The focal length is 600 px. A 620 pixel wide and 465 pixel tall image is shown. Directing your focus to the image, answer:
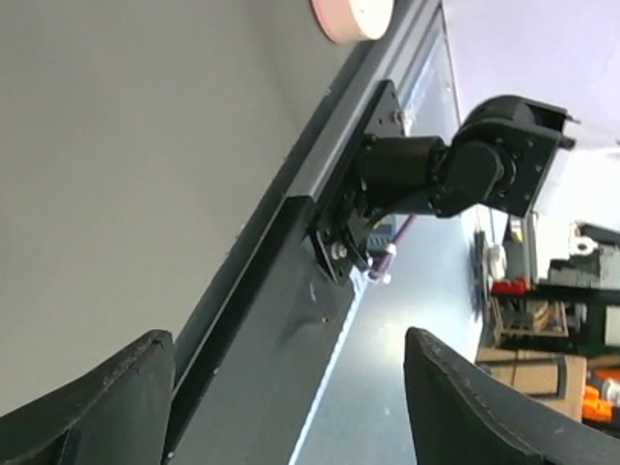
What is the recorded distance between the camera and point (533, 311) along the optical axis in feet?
14.579

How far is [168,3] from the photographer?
0.288m

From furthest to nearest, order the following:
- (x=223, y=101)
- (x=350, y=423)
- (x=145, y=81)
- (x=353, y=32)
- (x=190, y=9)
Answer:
(x=350, y=423) > (x=353, y=32) > (x=223, y=101) > (x=190, y=9) > (x=145, y=81)

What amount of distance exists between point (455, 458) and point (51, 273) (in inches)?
7.18

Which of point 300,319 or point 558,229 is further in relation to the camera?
point 558,229

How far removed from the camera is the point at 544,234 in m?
1.381

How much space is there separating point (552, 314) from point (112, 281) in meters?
4.579

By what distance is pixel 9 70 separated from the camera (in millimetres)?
211

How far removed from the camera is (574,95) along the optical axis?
2.400 ft

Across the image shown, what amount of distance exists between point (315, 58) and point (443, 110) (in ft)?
1.101

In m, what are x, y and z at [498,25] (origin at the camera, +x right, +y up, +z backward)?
(0.216, 0.238, -0.707)

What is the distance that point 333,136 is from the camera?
46.9 centimetres

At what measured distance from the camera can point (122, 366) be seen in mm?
111

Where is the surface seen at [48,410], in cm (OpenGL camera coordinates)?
(-4.1, -2.8, -8.9)

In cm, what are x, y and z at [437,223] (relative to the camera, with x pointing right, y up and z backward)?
(15.4, 1.0, -73.3)

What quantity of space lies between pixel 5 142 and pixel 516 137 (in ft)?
1.041

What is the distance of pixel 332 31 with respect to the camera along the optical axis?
17.34 inches

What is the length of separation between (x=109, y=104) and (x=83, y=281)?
7.6 centimetres

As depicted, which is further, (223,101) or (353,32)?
(353,32)

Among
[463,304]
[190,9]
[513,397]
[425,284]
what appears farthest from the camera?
[463,304]

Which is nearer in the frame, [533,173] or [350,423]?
[533,173]

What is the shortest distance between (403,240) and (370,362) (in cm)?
13.9

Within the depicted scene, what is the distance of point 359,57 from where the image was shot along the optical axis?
51.6cm
